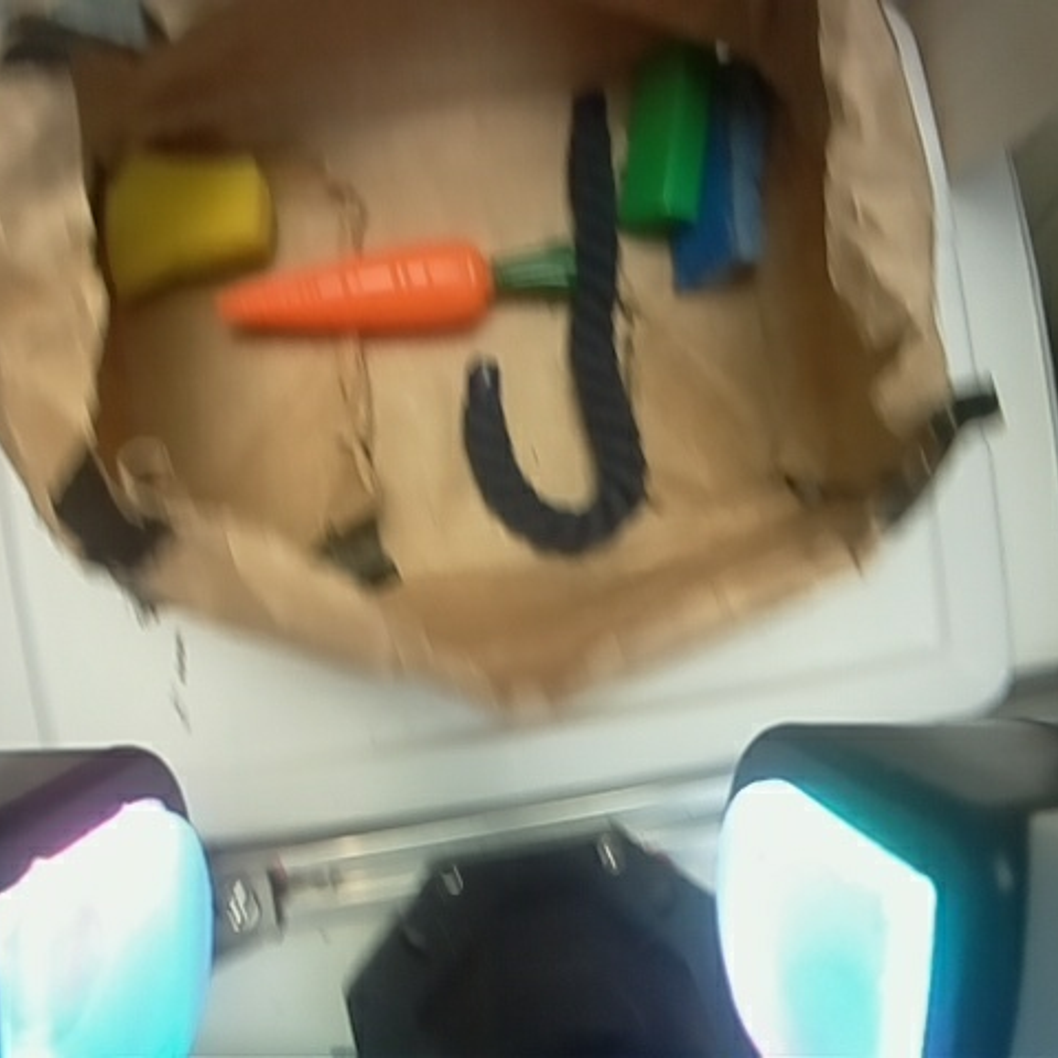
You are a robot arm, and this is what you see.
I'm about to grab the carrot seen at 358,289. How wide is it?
27 millimetres
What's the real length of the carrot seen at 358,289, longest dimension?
95 millimetres
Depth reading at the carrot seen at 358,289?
248 millimetres
